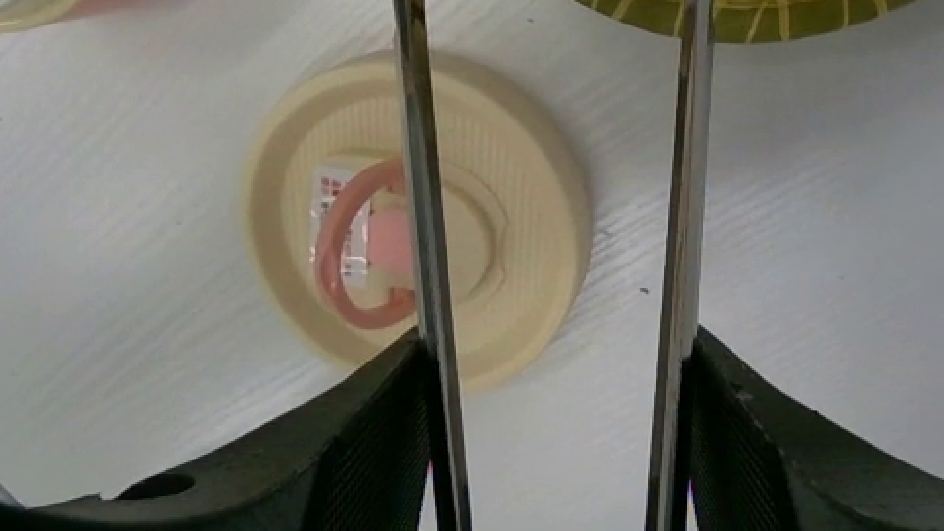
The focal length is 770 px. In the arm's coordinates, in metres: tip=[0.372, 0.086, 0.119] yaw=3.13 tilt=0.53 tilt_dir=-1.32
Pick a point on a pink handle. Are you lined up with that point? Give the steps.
Pink handle: at (384, 175)
Going straight down, the gripper lands at: (608, 189)
Offset right in the picture ≈ -0.068 m
Offset up in the picture ≈ 0.006 m
Picture right, in the arm's axes = (cos(yaw), sin(yaw)) = (cos(3.13), sin(3.13)) = (-1.000, 0.012)
Picture up, in the arm's axes = (-sin(yaw), cos(yaw)) = (-0.012, -1.000)
Move = offset right * picture right + offset up * picture up = -0.068 * (-1.000, 0.012) + 0.006 * (-0.012, -1.000) = (0.068, -0.007) m
New position = tip + move = (0.372, 0.086) + (0.068, -0.007) = (0.440, 0.079) m
Length of the move = sqrt(0.068^2 + (-0.007)^2) = 0.068 m
Lined up (within 0.02 m)? 0.068 >= 0.02, so no
